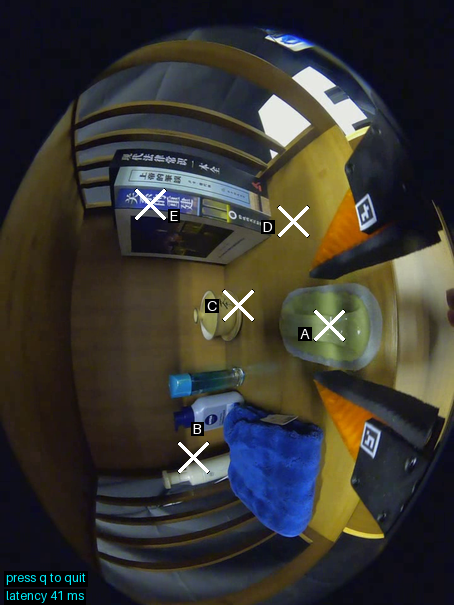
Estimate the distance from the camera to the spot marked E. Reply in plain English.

About 21.5 cm.

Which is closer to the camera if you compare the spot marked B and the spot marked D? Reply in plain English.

Looks like the spot marked D.

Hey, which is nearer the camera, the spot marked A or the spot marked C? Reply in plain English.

The spot marked A is in front.

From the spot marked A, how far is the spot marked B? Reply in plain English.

I'd say 42.4 cm.

